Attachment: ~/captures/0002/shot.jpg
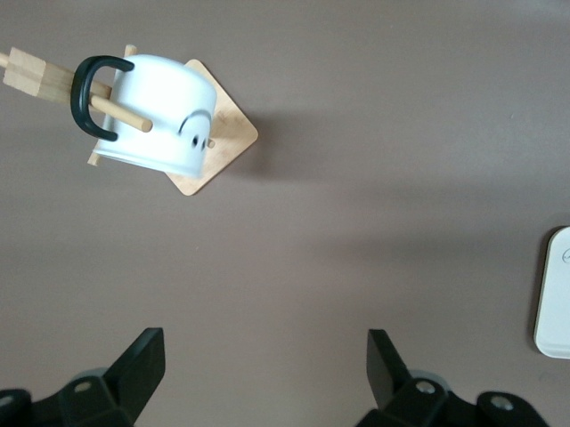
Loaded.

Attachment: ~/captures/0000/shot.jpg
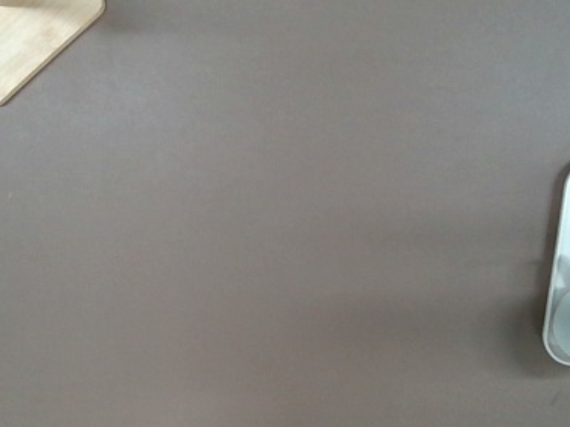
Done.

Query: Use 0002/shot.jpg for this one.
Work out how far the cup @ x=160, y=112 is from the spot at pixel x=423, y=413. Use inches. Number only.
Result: 10.6
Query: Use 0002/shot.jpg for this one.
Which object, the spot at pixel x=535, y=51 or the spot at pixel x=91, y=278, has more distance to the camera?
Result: spot at pixel x=91, y=278
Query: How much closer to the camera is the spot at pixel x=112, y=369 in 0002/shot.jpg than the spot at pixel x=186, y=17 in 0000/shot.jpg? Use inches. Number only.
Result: 18.9
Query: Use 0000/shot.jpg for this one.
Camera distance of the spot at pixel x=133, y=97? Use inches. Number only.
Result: 23.7
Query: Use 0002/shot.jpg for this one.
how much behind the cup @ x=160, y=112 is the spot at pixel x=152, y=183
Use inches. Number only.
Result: 12.1
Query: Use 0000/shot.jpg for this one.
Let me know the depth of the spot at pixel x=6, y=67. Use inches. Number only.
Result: 23.1
